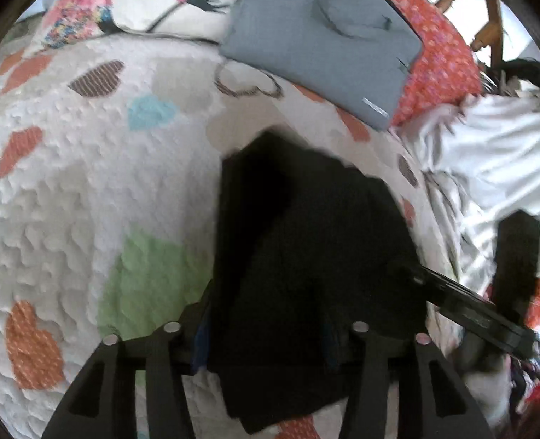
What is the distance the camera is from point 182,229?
0.137m

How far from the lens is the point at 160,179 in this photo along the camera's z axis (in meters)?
0.145

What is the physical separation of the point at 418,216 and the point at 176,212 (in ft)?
1.358

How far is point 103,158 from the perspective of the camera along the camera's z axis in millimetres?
129

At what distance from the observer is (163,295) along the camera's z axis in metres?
0.113

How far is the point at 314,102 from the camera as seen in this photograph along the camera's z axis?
312mm

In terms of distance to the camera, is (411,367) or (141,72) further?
(141,72)

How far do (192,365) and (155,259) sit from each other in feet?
0.259

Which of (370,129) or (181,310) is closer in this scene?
(181,310)

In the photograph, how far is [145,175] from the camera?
141 mm

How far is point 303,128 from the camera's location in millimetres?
254

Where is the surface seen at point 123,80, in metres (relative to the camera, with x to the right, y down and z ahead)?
(-0.162, -0.158, 0.164)

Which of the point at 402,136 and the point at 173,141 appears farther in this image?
the point at 402,136

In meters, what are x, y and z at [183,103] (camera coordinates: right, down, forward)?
(-0.088, -0.119, 0.188)

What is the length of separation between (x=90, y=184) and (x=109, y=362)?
0.127 meters

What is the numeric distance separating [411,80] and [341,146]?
386 millimetres

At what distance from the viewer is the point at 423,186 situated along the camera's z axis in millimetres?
441
